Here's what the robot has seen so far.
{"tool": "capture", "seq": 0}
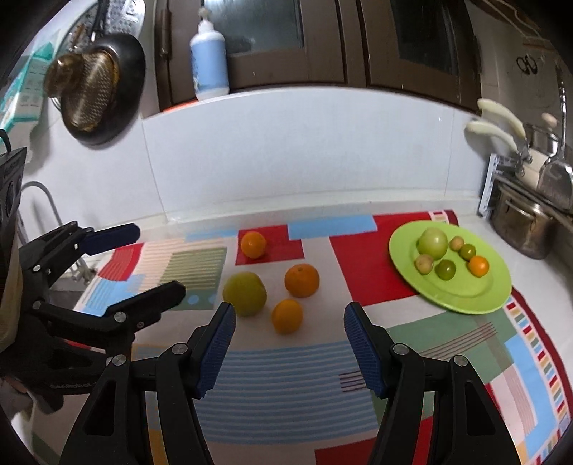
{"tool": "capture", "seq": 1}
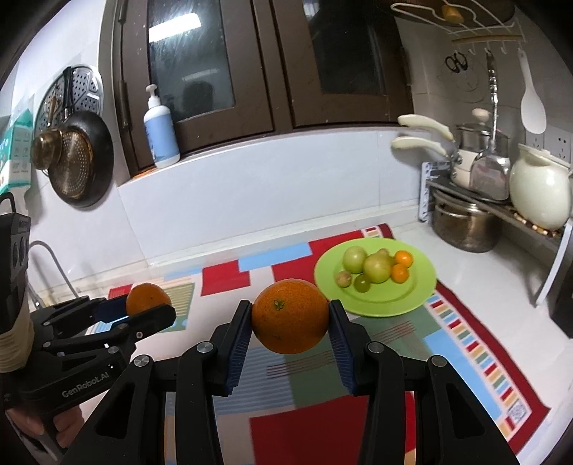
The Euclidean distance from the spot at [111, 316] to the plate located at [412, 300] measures 37.1 centimetres.
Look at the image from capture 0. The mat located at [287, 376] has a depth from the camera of 18.1 centimetres.
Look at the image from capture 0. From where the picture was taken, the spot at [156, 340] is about 21.4 centimetres away.
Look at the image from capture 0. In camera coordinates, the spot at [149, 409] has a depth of 14.0 centimetres.
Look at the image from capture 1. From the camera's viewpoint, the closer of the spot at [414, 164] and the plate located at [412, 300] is the plate located at [412, 300].
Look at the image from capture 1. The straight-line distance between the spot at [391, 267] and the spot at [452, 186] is 25.8 centimetres.
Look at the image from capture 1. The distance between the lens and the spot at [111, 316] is 13.1 centimetres.
